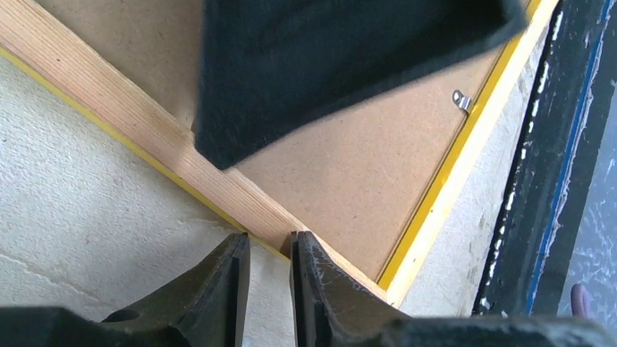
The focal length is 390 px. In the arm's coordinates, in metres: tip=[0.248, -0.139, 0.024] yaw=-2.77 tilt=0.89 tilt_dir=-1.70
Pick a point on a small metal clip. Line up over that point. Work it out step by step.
Small metal clip: pixel (463, 101)
Going straight down, the gripper lands at: (271, 241)
Error right in the image ≈ 0.127 m
Error up in the image ≈ 0.062 m
Image right, in the arm's axes = (cos(yaw), sin(yaw)) = (cos(-2.77), sin(-2.77)) = (-0.932, -0.363)
Image up, in the arm's axes = (-sin(yaw), cos(yaw)) = (0.363, -0.932)
Move = error right × image right + error up × image up = 0.127 × (-0.932, -0.363) + 0.062 × (0.363, -0.932) = (-0.096, -0.104) m
New position = tip + move = (0.248, -0.139) + (-0.096, -0.104) = (0.152, -0.243) m
Length of the move = √((-0.096)² + (-0.104)²) = 0.142 m
Lined up already (within 0.02 m)? 0.142 ≥ 0.02, so no
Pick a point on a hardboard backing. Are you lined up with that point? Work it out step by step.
Hardboard backing: pixel (348, 172)
Going straight down, the gripper lands at: (271, 241)
Error right in the image ≈ 0.044 m
Error up in the image ≈ 0.025 m
Image right, in the arm's axes = (cos(yaw), sin(yaw)) = (cos(-2.77), sin(-2.77)) = (-0.932, -0.363)
Image up, in the arm's axes = (-sin(yaw), cos(yaw)) = (0.363, -0.932)
Move = error right × image right + error up × image up = 0.044 × (-0.932, -0.363) + 0.025 × (0.363, -0.932) = (-0.032, -0.039) m
New position = tip + move = (0.248, -0.139) + (-0.032, -0.039) = (0.216, -0.178) m
Length of the move = √((-0.032)² + (-0.039)²) = 0.050 m
Lined up (within 0.02 m)? 0.050 ≥ 0.02, so no
